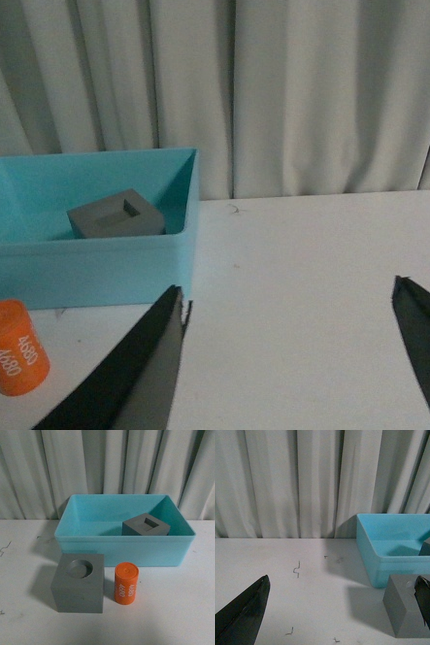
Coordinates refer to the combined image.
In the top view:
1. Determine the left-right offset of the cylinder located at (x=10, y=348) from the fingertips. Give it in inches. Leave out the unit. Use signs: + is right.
-8.2
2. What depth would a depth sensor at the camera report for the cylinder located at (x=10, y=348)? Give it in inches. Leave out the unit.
13.0
